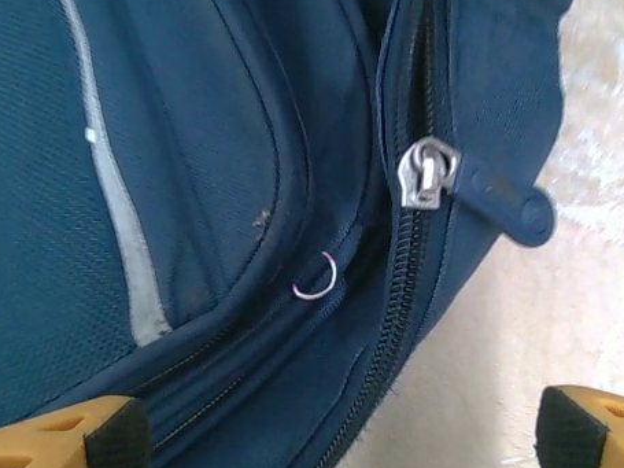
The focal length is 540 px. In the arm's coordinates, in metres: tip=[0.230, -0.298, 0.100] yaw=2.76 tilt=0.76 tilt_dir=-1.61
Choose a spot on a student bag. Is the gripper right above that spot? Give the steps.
Student bag: pixel (24, 98)
Where the gripper would land: (415, 387)
Offset right in the image ≈ -0.094 m
Offset up in the image ≈ 0.080 m
Image right, in the arm's axes = (cos(yaw), sin(yaw)) = (cos(2.76), sin(2.76)) = (-0.928, 0.372)
Image up, in the arm's axes = (-sin(yaw), cos(yaw)) = (-0.372, -0.928)
Move = offset right × image right + offset up × image up = -0.094 × (-0.928, 0.372) + 0.080 × (-0.372, -0.928) = (0.057, -0.109) m
Goal = tip + move = (0.230, -0.298) + (0.057, -0.109) = (0.287, -0.407) m
Distance to move = √(0.057² + (-0.109)²) = 0.123 m
Lined up (within 0.02 m)? 0.123 ≥ 0.02, so no
